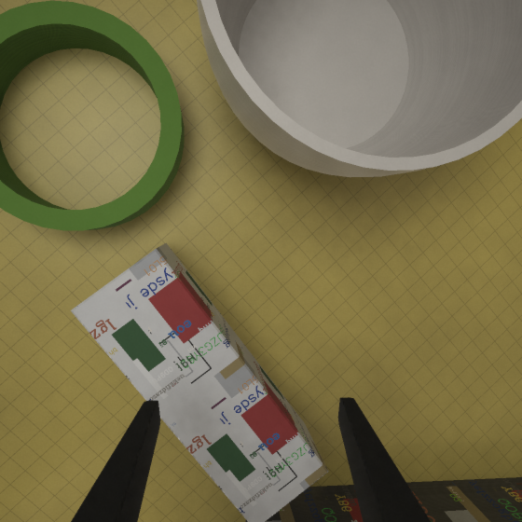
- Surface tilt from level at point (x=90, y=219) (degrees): 0
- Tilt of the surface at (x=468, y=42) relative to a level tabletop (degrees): 76
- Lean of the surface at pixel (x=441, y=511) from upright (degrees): 0
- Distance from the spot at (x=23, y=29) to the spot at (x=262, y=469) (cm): 20.8
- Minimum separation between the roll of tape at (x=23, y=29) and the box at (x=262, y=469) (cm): 1.8
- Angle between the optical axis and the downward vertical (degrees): 10
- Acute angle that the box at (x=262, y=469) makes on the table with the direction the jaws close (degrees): 54
